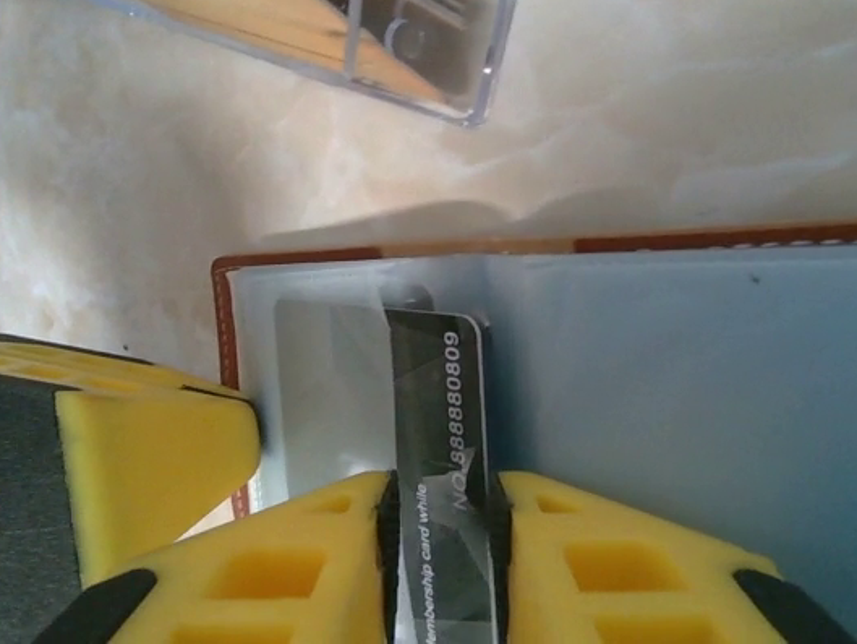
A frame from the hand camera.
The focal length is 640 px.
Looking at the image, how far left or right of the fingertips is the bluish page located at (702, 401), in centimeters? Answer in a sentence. The left/right gap between the gripper fingers and the bluish page located at (702, 401) measures 3.1 centimeters right.
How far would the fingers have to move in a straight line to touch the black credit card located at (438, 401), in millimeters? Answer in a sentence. Measured from the fingertips, the black credit card located at (438, 401) is 15 millimeters away.
